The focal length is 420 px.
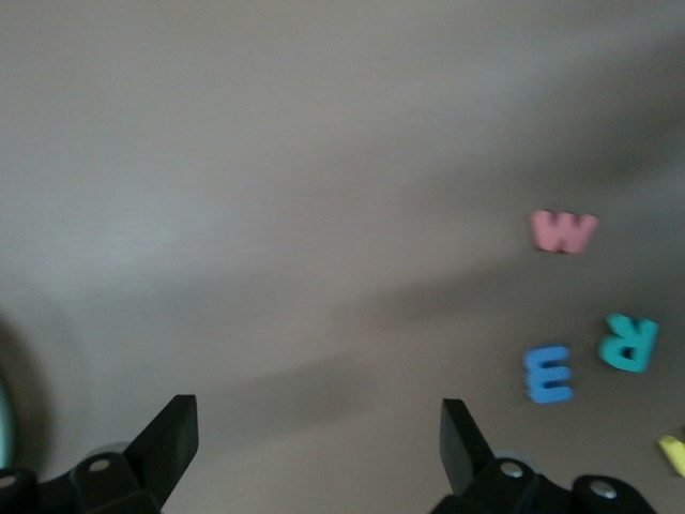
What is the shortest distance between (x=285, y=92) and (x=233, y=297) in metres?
0.13

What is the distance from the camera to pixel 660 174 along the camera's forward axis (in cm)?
25.3

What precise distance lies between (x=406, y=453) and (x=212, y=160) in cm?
23.3

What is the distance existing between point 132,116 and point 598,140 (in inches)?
11.42

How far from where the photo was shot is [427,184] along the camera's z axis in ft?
0.85

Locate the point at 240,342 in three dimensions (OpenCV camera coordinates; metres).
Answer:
(-0.070, 0.054, 0.276)

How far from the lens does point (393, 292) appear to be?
26.9 centimetres

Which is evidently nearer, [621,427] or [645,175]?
[645,175]

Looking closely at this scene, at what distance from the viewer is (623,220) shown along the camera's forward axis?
0.844 feet

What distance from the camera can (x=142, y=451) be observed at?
0.375ft

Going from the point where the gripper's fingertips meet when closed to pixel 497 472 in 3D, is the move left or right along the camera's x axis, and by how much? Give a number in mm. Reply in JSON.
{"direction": "right", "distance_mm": 48}

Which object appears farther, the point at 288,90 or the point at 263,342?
the point at 263,342

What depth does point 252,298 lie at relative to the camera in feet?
0.89

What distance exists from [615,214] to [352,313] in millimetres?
177

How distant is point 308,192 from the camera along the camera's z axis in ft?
0.86

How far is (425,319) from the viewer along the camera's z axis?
0.27m

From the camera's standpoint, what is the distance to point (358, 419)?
281 mm

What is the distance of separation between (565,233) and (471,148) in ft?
0.26

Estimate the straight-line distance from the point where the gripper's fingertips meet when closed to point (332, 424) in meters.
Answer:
0.13

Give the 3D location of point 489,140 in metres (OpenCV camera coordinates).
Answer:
(0.088, -0.074, 0.254)

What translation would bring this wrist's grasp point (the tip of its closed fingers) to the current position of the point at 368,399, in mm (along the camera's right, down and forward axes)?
(26, 31, 115)

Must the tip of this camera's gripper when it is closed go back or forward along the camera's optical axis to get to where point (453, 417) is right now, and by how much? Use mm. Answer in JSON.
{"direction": "back", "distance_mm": 31}

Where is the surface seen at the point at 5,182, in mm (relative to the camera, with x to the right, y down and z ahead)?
(-222, -51, 268)

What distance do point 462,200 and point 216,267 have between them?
0.16 metres

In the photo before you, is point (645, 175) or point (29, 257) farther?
point (29, 257)
